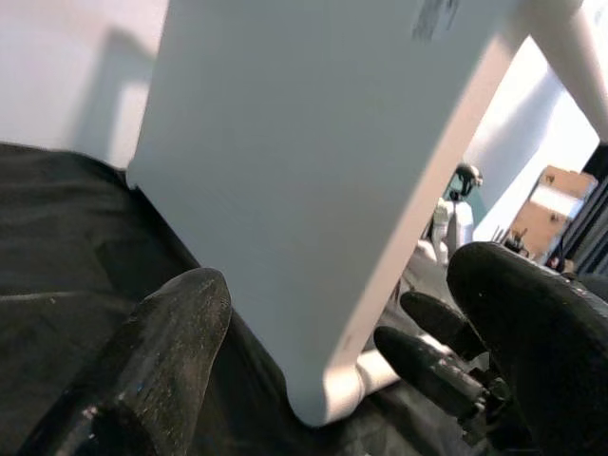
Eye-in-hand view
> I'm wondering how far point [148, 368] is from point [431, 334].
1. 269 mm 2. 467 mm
1. 269 mm
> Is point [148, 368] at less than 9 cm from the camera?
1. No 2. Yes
2. Yes
